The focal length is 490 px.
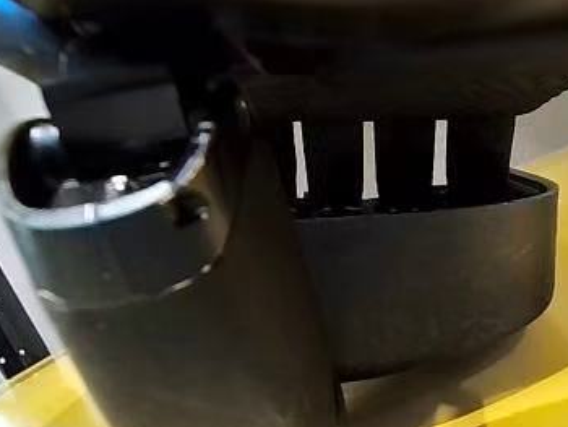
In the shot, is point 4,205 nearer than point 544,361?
Yes

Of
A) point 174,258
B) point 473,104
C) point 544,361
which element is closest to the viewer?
point 174,258

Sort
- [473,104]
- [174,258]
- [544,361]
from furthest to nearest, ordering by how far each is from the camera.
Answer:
[544,361]
[473,104]
[174,258]

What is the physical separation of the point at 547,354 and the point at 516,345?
0.011 metres

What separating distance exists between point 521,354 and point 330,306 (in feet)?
0.207

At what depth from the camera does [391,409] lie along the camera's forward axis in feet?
0.383

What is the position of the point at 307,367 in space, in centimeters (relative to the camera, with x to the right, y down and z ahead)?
(0.3, 2.1, 6.6)

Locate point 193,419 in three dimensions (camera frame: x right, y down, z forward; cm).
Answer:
(-1.1, 2.5, 6.1)

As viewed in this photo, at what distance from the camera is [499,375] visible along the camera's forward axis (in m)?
0.110

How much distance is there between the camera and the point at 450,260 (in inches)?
3.36

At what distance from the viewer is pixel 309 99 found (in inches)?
2.79

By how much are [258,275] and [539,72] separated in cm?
4.4

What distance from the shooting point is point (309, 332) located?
0.067 metres

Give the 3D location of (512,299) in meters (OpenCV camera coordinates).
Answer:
(0.045, 0.017, 0.091)

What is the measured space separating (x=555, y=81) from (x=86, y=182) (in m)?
0.061

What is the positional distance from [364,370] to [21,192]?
6.4 centimetres

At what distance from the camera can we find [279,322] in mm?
61

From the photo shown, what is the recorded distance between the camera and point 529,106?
76mm

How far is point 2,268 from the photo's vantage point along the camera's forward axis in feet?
2.339

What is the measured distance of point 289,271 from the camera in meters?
0.064

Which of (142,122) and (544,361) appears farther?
(544,361)

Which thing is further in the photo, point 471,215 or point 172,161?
point 471,215
